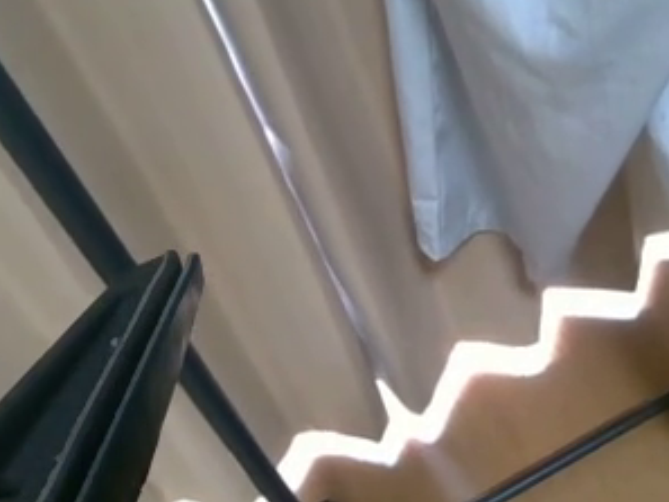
Point (12, 289) is further than point (104, 255) by how much? Answer: Around 29.3 cm.
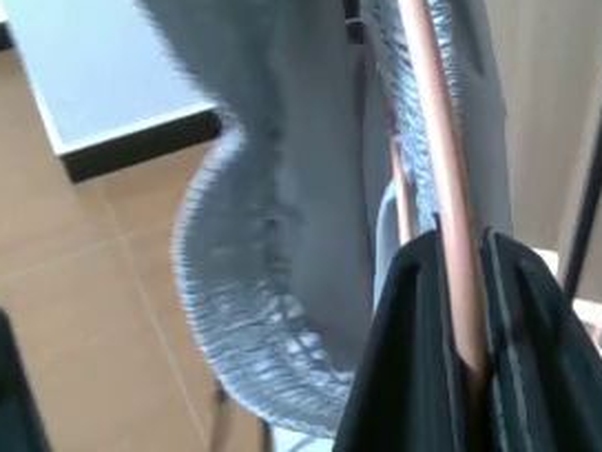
Point (80, 391) is further than point (580, 116) by how much? Answer: Around 40.4 cm.
